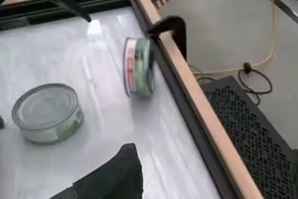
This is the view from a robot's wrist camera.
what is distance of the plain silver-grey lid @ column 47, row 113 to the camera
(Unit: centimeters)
about 40.6 cm
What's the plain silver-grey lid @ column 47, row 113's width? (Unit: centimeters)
about 8.5 cm
